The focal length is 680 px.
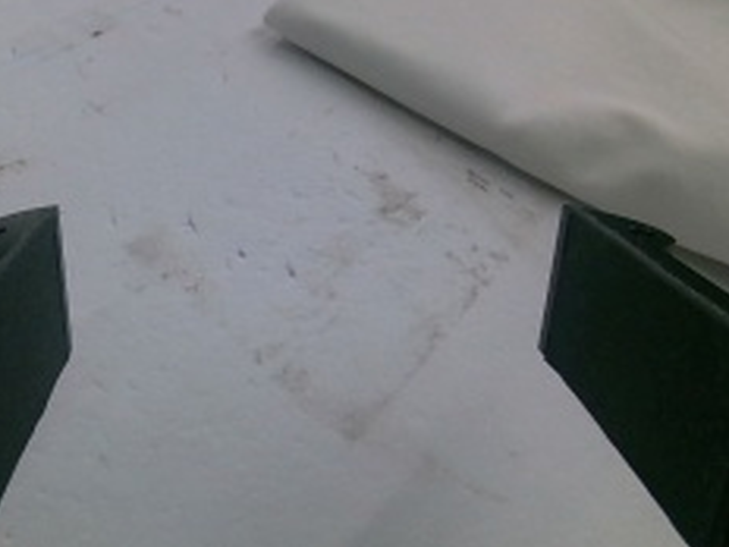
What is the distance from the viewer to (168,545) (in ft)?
0.423

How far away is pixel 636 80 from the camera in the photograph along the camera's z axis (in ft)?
0.781

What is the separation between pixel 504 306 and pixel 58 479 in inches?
4.73

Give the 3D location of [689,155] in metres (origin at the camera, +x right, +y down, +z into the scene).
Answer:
(0.091, -0.034, 0.212)

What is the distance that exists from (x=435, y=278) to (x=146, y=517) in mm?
99

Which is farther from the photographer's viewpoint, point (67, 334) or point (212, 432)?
point (212, 432)

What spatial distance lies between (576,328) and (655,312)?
16mm

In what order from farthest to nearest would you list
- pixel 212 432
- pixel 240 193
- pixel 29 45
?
pixel 29 45
pixel 240 193
pixel 212 432

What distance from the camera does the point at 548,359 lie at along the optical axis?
11.3 cm

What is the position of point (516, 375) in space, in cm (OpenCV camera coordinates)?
(3.6, 2.5, 17.8)

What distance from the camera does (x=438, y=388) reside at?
0.557 feet

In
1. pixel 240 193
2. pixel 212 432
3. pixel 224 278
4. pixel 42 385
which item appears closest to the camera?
pixel 42 385

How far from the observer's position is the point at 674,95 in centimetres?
23.2

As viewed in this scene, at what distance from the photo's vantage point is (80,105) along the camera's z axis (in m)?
0.201

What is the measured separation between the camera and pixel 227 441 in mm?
146

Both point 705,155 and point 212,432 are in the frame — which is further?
point 705,155

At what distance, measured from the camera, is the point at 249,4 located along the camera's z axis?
26.5cm

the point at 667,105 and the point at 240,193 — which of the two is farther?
the point at 667,105

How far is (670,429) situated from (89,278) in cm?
12.9

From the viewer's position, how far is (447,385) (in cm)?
17.1

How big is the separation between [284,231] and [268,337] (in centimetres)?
3.6

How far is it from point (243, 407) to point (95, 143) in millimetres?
96

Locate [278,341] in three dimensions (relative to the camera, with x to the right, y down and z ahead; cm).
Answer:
(-2.1, 1.6, 16.5)
